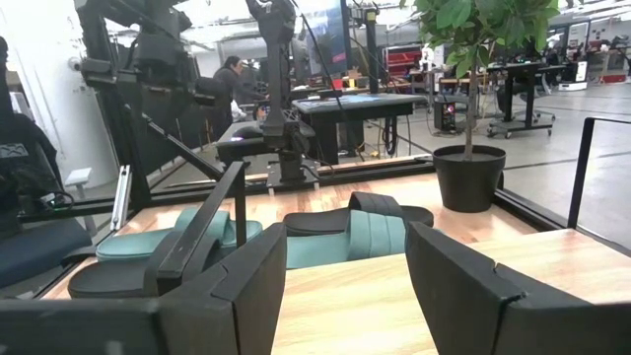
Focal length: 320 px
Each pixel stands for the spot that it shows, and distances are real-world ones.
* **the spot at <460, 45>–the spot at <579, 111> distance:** 5.61 metres
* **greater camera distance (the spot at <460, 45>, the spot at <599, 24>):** the spot at <599, 24>
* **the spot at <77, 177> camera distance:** 1.50 metres
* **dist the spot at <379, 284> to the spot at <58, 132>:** 4.35 metres
